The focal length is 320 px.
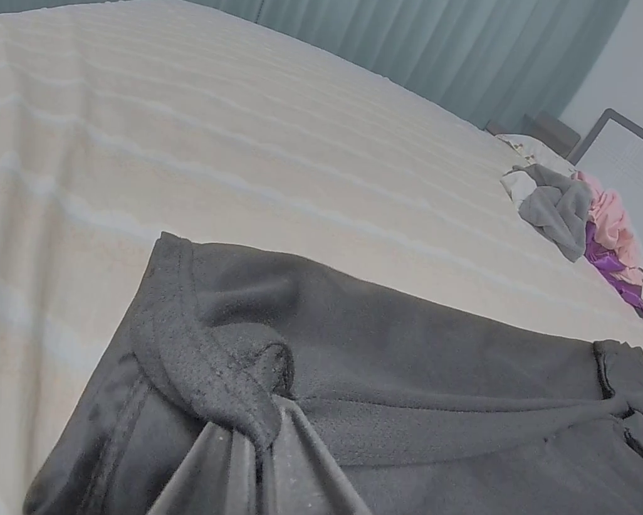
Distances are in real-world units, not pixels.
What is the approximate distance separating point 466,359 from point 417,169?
297mm

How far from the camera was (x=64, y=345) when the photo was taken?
0.099m

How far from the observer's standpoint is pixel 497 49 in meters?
1.348

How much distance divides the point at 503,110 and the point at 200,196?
190.0 cm

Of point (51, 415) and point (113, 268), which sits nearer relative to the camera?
point (51, 415)

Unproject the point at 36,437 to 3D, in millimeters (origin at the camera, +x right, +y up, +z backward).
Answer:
(-91, -63, -74)

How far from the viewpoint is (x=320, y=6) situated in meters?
1.215

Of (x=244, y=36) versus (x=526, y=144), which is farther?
(x=526, y=144)

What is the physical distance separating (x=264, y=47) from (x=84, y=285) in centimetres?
75.3

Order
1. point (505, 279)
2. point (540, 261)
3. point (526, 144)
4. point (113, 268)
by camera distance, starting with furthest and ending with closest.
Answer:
point (526, 144) > point (540, 261) > point (505, 279) > point (113, 268)

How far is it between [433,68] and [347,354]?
5.510 ft

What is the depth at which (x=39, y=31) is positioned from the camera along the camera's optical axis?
0.929 feet

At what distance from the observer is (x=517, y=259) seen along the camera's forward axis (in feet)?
1.248

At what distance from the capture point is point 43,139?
0.519 feet

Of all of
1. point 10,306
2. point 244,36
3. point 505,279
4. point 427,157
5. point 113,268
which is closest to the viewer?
point 10,306

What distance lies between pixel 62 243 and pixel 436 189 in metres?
0.403

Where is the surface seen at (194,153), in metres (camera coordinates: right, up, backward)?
(-0.095, 0.079, -0.227)

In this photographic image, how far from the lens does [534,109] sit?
61.62 inches

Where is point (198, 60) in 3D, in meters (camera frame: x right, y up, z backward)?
(-0.170, 0.288, -0.400)

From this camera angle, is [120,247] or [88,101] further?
[88,101]

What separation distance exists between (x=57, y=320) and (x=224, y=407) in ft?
0.280

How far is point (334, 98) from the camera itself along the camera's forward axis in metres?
0.538

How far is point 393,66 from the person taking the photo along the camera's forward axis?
1.418 meters
